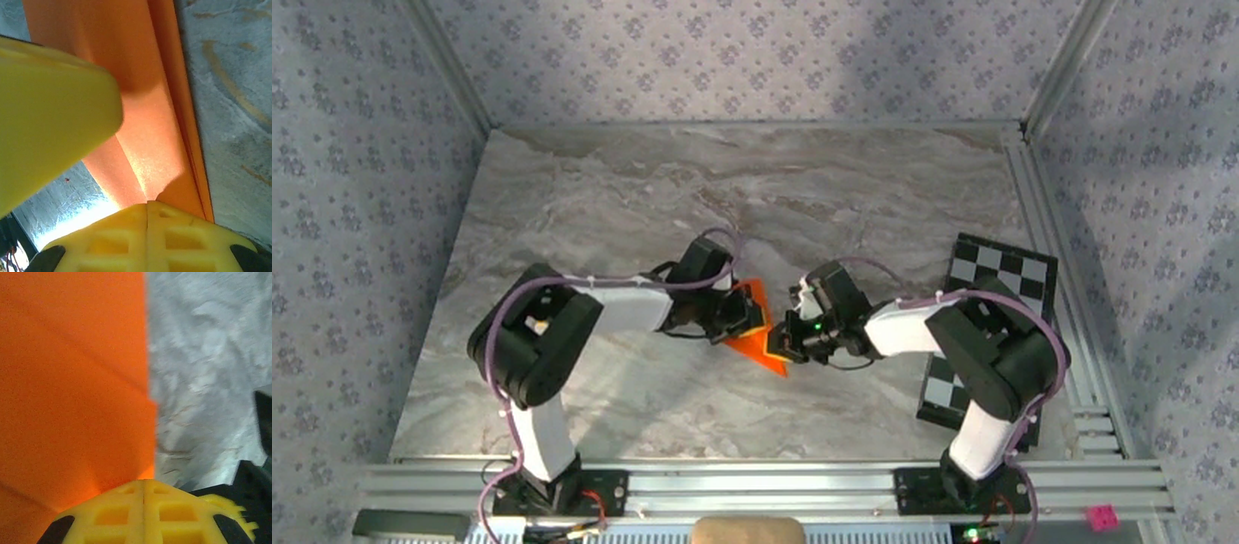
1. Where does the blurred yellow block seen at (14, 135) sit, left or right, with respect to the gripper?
left
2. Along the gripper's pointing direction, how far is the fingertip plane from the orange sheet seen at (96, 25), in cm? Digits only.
1.8
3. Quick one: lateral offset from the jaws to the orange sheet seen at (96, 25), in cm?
left 1.6
